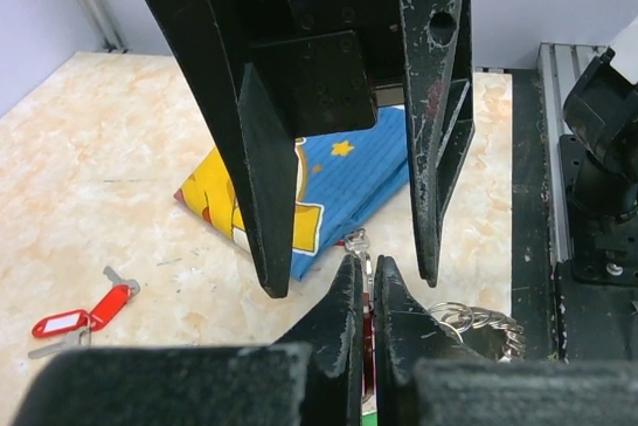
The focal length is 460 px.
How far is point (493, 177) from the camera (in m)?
0.501
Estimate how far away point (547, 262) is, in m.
0.441
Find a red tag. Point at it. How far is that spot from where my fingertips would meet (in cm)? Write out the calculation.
Where the fingertips would meet: pixel (372, 269), depth ≈ 14.9 cm
Red tag: pixel (68, 321), depth ≈ 41.0 cm
Forward = object depth - fingertip depth = 41.0 - 14.9 = 26.1 cm
Right of the fingertips ≈ -27.4 cm
Down from the fingertips ≈ 8.2 cm
Straight-line distance = √(forward² + right² + down²) = √(26.1² + (-27.4)² + 8.2²) = 38.7 cm
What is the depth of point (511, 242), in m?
0.442
